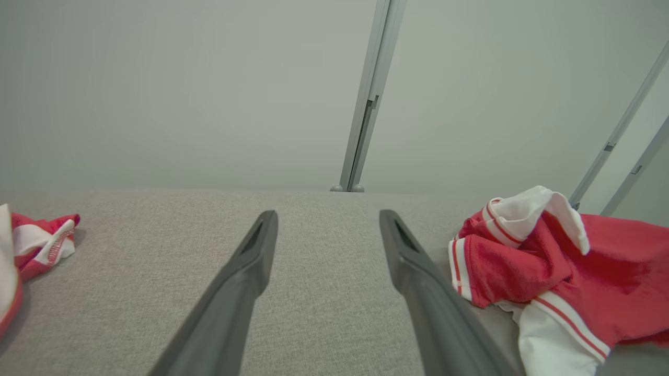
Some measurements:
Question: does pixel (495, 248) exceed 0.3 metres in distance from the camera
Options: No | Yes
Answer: No

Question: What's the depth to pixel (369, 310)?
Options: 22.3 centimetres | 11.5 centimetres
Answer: 22.3 centimetres

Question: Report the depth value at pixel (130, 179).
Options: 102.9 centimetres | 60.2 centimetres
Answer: 60.2 centimetres

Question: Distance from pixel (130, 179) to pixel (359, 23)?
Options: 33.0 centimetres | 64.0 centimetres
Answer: 64.0 centimetres

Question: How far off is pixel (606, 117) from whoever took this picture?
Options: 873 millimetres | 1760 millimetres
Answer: 873 millimetres

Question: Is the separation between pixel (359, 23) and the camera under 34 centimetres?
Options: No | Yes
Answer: No

